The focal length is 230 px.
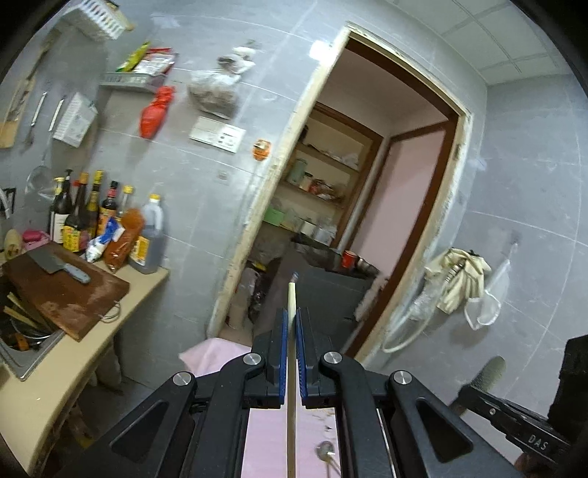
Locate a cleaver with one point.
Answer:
(49,261)

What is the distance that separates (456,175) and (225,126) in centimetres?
98.2

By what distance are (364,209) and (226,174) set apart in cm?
150.3

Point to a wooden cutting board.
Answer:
(66, 294)

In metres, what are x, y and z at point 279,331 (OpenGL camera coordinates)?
(-0.005, -0.033, -0.097)

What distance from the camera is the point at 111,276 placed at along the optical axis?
19.15 inches

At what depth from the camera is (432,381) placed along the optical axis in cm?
67.9

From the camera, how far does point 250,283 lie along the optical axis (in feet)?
5.718

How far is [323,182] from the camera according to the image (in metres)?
2.049

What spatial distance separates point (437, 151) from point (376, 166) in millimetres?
794

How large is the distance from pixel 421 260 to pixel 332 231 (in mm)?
1198

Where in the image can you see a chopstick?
(291, 368)

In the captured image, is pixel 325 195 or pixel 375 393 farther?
pixel 325 195

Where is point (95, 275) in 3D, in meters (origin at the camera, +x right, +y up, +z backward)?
(-0.534, -0.053, -0.448)

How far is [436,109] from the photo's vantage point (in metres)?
1.147

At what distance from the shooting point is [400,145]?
1.589 meters

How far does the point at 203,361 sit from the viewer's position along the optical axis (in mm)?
463

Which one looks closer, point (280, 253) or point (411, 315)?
point (411, 315)

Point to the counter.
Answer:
[74,364]

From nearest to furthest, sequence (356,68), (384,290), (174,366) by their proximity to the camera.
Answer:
1. (174,366)
2. (384,290)
3. (356,68)

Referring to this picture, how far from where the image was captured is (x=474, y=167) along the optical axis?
75.9cm
